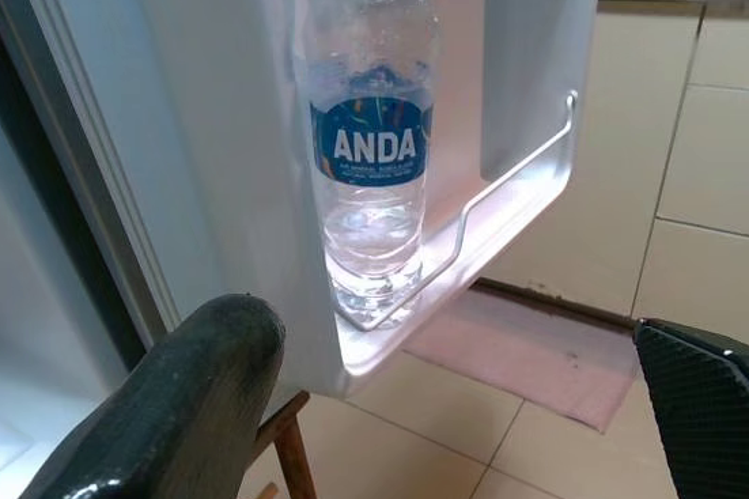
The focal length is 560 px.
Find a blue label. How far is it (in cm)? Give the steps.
Position in the image: (369, 140)
Edges: (371, 98), (371, 185)
Span in pixels = 185 − 98 = 87 px
Actual span ≈ 4.3 cm
Depth = focal length × actual span ÷ span in pixels = 560 × 4.3 ÷ 87 = 27.7 cm
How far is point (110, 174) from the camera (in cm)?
21.9
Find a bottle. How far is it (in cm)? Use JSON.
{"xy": [371, 36], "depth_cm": 24.3}
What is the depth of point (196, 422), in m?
0.064
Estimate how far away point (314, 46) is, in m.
0.237
